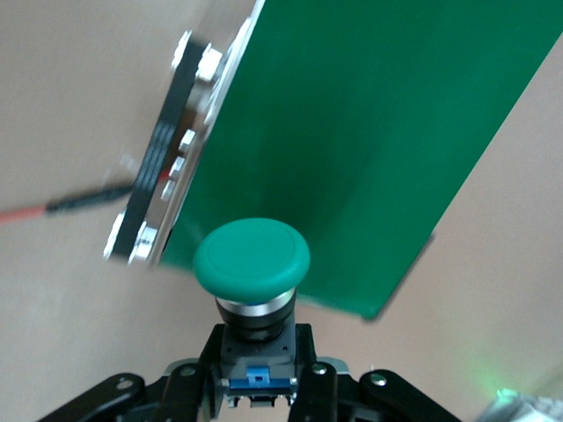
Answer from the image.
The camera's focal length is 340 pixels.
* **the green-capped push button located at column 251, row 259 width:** 4 centimeters
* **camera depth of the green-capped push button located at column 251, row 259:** 11 centimeters
